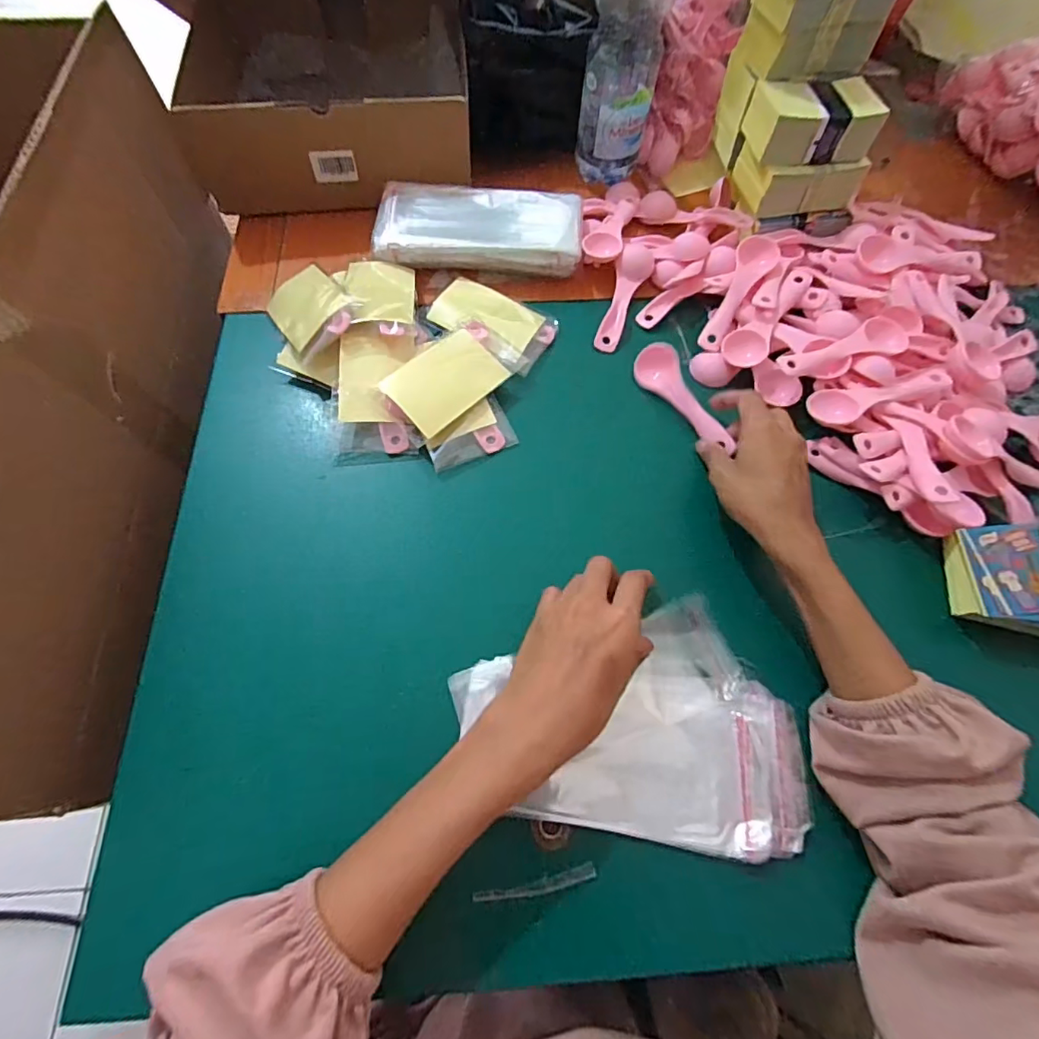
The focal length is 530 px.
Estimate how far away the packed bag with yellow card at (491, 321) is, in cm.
47.4
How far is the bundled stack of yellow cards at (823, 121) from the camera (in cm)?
46.5
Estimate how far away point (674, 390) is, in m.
0.42
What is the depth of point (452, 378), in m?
0.43
